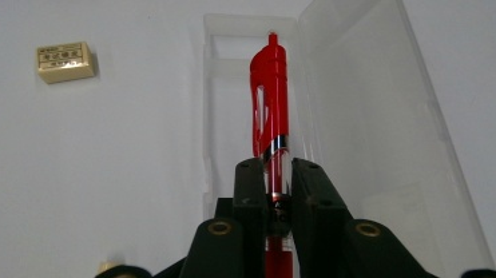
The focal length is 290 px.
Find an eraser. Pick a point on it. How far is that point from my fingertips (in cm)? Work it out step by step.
Where the fingertips would meet: at (269, 177), depth ≈ 11.2 cm
Eraser: at (64, 62), depth ≈ 19.5 cm
Forward = object depth - fingertip depth = 19.5 - 11.2 = 8.3 cm
Right of the fingertips ≈ -13.2 cm
Down from the fingertips ≈ -7.3 cm
Total distance = √(forward² + right² + down²) = √(8.3² + (-13.2)² + (-7.3)²) = 17.2 cm
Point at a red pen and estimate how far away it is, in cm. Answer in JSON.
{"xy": [268, 67], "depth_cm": 10.1}
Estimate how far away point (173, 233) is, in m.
0.174
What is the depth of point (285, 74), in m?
0.102
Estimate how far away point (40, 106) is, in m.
0.195
